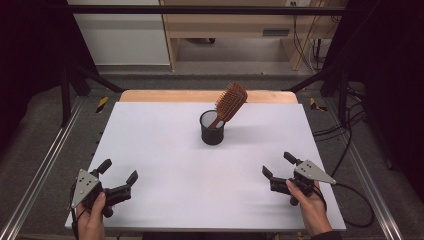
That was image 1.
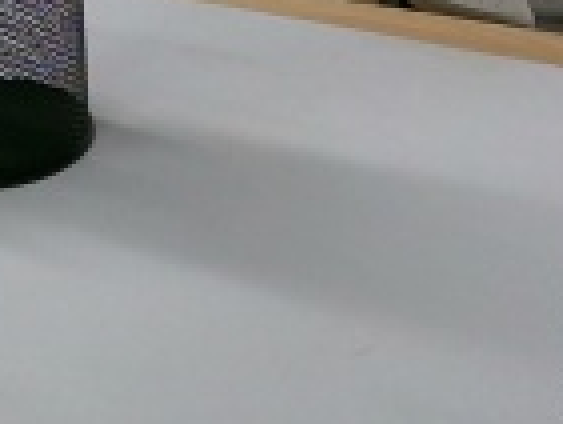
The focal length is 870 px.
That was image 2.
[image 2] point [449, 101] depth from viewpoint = 38.1 centimeters.
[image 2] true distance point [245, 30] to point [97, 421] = 27.0 centimeters.
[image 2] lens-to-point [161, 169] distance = 32.1 centimeters.
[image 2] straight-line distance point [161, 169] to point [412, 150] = 9.6 centimeters.
